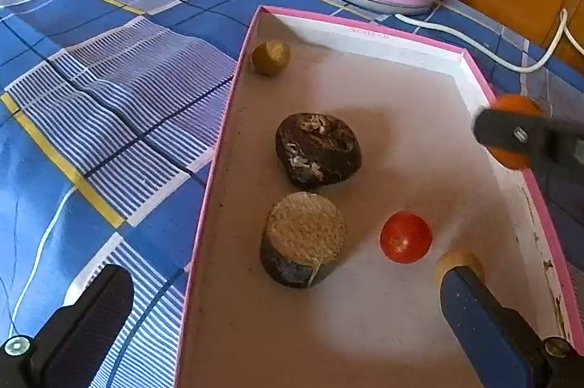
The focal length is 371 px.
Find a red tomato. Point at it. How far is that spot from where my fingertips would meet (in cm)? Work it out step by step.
Where the fingertips would meet: pixel (285, 254), depth ≈ 13.1 cm
Red tomato: pixel (405, 237), depth ≈ 16.4 cm
Forward = object depth - fingertip depth = 16.4 - 13.1 = 3.3 cm
Right of the fingertips ≈ 5.6 cm
Down from the fingertips ≈ 0.2 cm
Distance = √(forward² + right² + down²) = √(3.3² + 5.6² + 0.2²) = 6.5 cm
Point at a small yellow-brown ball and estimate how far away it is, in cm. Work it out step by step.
Position in the image: (271, 56)
Edge pixels: (261, 74), (280, 40)
Apparent size = √((280 - 261)² + (74 - 40)²) = 39 px
Actual size ≈ 2.7 cm
Distance from the camera = focal length · actual size / apparent size = 371 · 2.7 / 39 = 25.7 cm
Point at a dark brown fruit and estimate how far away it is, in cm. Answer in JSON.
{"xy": [317, 150], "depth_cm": 19.0}
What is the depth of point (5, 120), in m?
0.20
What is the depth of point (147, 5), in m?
0.34
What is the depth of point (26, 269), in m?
0.17
